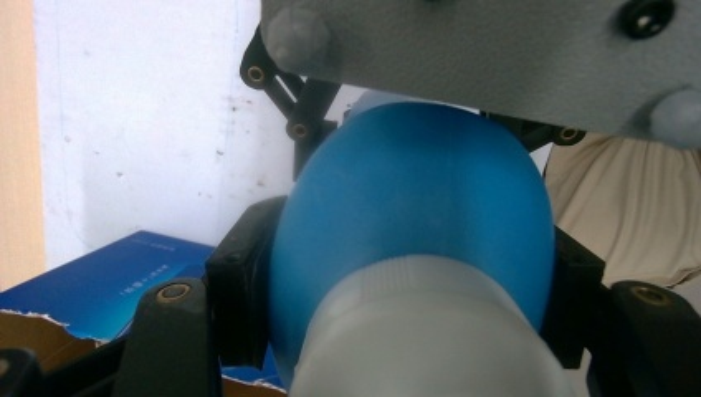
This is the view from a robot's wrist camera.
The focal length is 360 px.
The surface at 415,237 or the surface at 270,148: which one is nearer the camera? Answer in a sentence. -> The nearer one is the surface at 415,237.
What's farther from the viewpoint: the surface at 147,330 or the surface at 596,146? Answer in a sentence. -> The surface at 596,146 is further away.
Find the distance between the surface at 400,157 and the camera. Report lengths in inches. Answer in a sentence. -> It's about 2.8 in away.
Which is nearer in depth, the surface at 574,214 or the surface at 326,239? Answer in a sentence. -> I'd say the surface at 326,239.
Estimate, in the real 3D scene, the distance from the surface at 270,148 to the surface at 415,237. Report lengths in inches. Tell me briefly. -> Best guess: 12.1 in.
